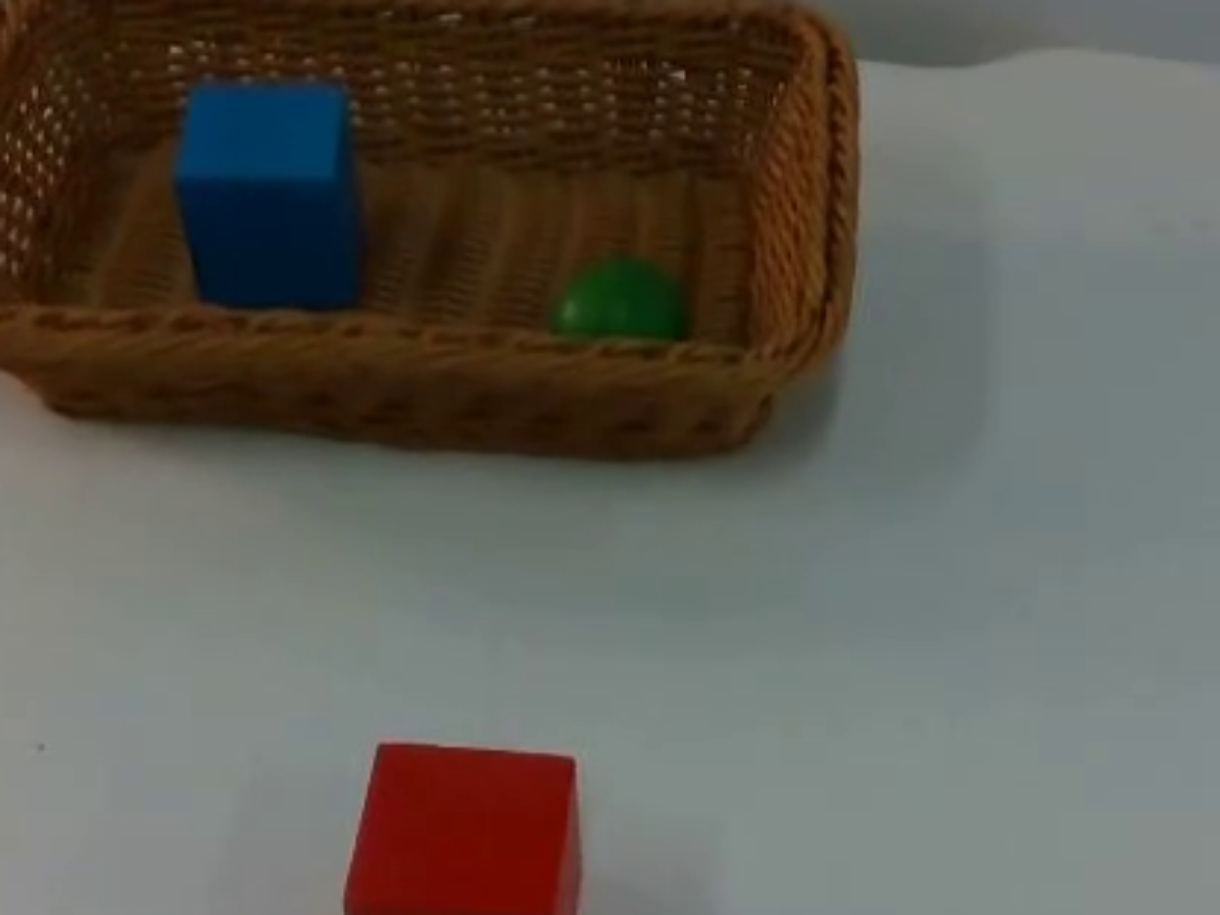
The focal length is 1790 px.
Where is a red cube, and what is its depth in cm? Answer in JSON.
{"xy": [468, 854], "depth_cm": 41.4}
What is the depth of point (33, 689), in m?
0.515
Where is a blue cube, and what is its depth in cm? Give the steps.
Location: (266, 154)
Opposite edges: (177, 195), (357, 195)
Size in pixels = 357 - 177 = 180 px
Actual size ≈ 5.5 cm
Distance = focal length * actual size / size in pixels = 1790 * 5.5 / 180 = 54.7 cm
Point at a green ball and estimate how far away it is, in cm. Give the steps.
Location: (618, 295)
Opposite edges: (563, 295), (684, 300)
Size in pixels = sqrt((684 - 563)^2 + (300 - 295)^2) = 121 px
Actual size ≈ 3.7 cm
Distance = focal length * actual size / size in pixels = 1790 * 3.7 / 121 = 54.7 cm
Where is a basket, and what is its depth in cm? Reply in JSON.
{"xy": [545, 133], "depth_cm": 64.1}
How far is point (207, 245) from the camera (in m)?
0.575
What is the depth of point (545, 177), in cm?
64.4
